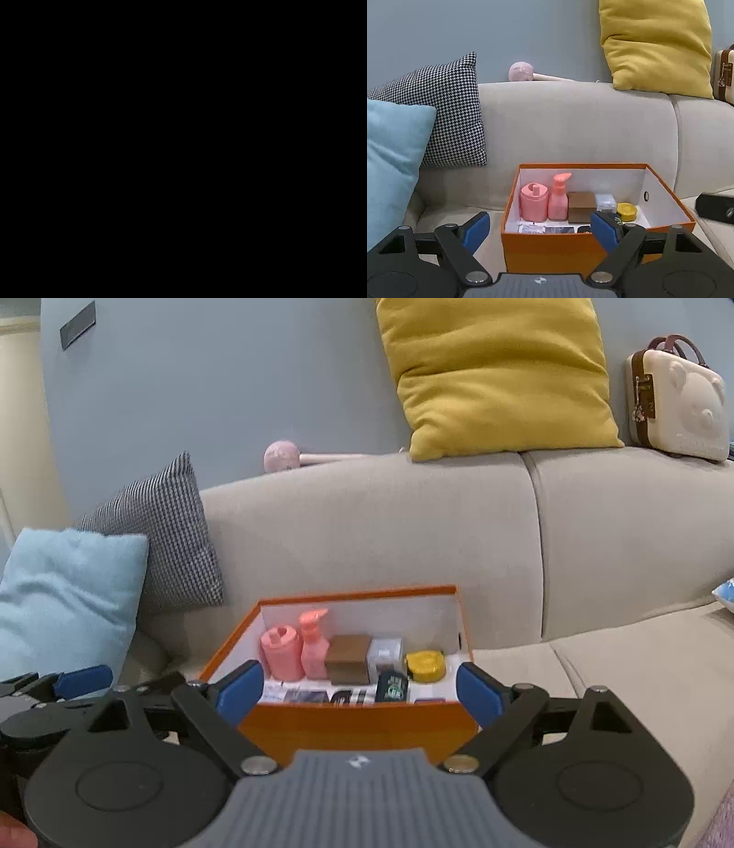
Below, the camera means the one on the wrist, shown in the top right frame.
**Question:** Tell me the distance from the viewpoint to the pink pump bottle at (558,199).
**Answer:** Roughly 16.1 in.

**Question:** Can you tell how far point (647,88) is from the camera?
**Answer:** Maybe 20.2 in.

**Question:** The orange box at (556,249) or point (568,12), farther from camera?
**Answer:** Farther: point (568,12)

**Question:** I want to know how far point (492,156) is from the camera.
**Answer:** Point (492,156) sits about 18.7 in away.

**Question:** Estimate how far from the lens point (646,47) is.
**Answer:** 19.2 in from the camera.

